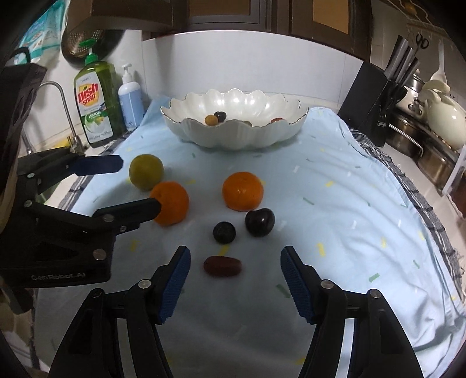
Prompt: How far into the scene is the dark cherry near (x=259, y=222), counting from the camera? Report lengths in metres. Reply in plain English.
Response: In this image, the depth of the dark cherry near (x=259, y=222) is roughly 0.163 m.

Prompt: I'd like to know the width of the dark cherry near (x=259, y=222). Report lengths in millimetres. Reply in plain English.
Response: The dark cherry near (x=259, y=222) is approximately 28 mm in width.

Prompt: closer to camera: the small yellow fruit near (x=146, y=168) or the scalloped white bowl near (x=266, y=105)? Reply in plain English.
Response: Of the small yellow fruit near (x=146, y=168) and the scalloped white bowl near (x=266, y=105), the shallower in depth is the small yellow fruit.

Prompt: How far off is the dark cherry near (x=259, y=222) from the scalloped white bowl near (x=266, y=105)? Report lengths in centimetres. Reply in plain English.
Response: The vector from the scalloped white bowl near (x=266, y=105) to the dark cherry near (x=259, y=222) has a length of 34.3 cm.

